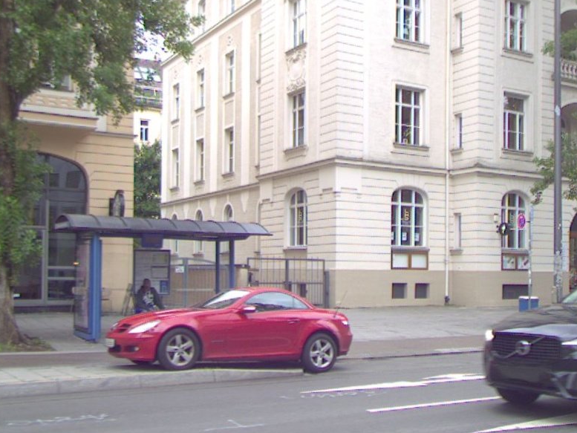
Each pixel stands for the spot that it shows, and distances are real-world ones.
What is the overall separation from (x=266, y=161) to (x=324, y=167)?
484 centimetres

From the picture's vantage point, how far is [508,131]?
32.8 metres

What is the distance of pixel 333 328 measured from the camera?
11933 millimetres

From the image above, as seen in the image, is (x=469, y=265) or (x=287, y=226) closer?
(x=469, y=265)

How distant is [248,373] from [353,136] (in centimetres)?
1834

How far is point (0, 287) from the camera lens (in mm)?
14293

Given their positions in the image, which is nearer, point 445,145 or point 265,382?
point 265,382

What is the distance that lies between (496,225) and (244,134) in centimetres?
1338

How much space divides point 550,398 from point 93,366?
19.7 feet

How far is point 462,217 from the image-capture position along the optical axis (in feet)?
97.4

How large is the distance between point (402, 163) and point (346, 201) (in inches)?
121

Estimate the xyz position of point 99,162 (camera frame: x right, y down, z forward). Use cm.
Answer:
(-593, -162, 2317)

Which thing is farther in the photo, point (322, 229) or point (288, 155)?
point (288, 155)

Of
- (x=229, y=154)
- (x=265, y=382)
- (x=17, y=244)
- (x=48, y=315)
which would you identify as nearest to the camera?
(x=265, y=382)

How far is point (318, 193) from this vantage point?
2842 cm

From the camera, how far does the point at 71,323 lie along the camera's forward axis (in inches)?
630

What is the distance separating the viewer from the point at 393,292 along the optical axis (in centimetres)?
2874

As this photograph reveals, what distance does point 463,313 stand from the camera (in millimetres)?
23028

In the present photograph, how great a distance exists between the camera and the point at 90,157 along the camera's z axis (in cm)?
2305

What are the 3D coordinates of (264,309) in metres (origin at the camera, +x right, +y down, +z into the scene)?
(-0.37, 1.39, 11.38)

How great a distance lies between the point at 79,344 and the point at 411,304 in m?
15.0

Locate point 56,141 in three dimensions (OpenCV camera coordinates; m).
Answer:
(-7.09, -2.18, 22.51)

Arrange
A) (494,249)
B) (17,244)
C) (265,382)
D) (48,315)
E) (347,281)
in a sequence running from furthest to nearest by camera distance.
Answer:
(494,249) > (347,281) > (48,315) > (17,244) > (265,382)
